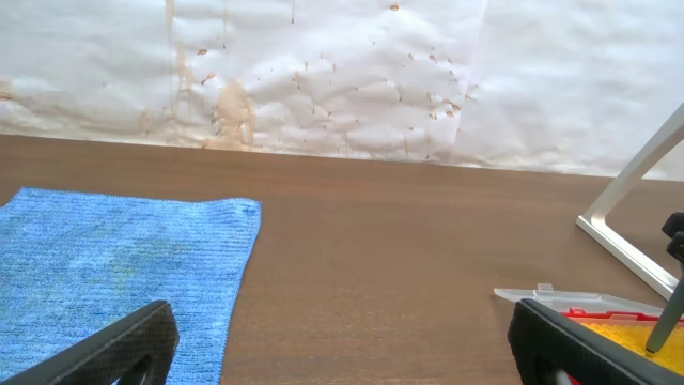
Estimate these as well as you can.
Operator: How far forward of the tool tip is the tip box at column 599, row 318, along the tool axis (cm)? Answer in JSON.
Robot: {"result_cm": 19.1}
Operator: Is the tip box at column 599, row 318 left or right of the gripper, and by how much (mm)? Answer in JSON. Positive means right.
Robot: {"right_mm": 247}
